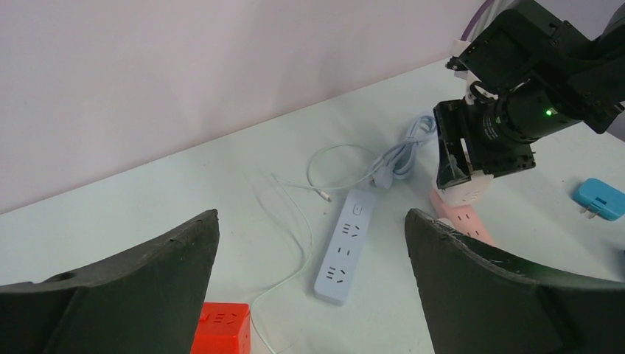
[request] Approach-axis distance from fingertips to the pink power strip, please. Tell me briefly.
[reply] Close to 6.8 inches.
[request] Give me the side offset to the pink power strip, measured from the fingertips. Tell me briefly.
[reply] Estimate: 8.7 inches right.
